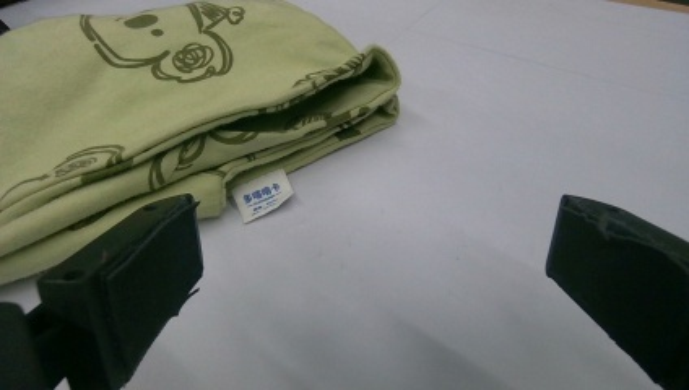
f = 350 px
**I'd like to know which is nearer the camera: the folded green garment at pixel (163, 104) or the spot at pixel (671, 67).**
the folded green garment at pixel (163, 104)

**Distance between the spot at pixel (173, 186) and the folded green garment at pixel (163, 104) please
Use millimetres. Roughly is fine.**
38 mm

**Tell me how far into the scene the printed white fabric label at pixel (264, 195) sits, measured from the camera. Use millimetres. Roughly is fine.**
158 mm

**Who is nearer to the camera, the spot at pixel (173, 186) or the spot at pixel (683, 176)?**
the spot at pixel (173, 186)

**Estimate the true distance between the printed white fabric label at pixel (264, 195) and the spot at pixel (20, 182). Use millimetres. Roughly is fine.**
90 mm

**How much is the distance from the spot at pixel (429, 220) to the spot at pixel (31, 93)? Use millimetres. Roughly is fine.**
176 mm

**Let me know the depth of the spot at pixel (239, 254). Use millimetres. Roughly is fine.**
138 mm

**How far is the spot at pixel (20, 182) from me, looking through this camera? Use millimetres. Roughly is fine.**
131 mm

